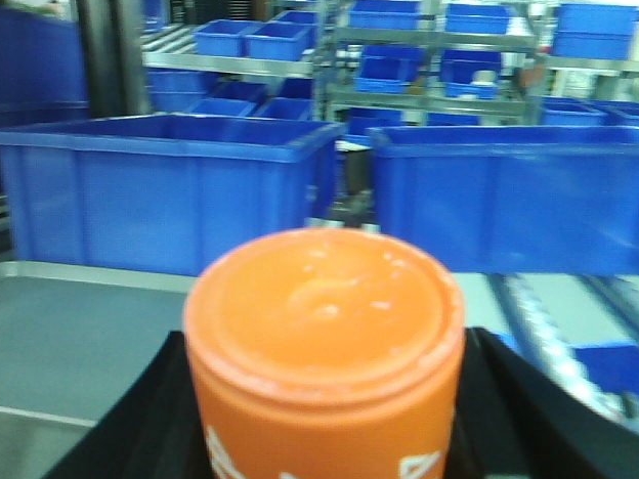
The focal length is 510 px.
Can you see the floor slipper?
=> No.
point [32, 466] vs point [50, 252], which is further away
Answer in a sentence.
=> The more distant is point [50, 252].
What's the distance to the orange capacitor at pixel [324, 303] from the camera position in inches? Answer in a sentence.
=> I'd estimate 3.3in.
